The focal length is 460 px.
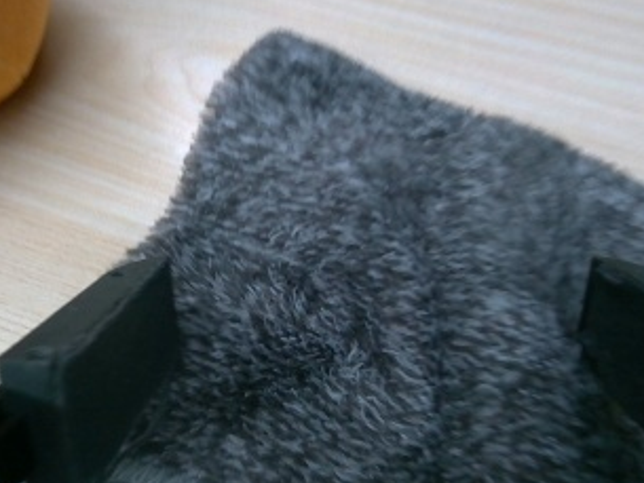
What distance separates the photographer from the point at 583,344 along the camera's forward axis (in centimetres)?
8.3

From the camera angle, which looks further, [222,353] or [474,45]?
[474,45]

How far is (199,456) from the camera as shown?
0.087 m

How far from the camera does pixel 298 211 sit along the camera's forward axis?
0.110m

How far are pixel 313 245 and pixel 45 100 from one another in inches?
4.80

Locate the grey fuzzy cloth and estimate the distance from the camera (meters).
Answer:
(419, 285), 0.104 meters

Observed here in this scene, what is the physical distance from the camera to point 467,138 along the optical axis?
12.4cm

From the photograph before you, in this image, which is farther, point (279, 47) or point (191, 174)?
point (279, 47)

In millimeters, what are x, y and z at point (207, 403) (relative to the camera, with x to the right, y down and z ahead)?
(-22, 31, 88)

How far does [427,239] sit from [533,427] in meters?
0.046

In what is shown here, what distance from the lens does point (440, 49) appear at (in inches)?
6.47

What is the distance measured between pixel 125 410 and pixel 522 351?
0.252ft

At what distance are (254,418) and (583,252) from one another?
0.246ft

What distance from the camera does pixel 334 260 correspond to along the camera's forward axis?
10.6cm

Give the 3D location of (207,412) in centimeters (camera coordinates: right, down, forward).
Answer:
(-2.2, 3.3, 8.8)

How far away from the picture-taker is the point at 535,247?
4.22 inches

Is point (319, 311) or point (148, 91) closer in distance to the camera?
point (319, 311)

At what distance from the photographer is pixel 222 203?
0.100 meters
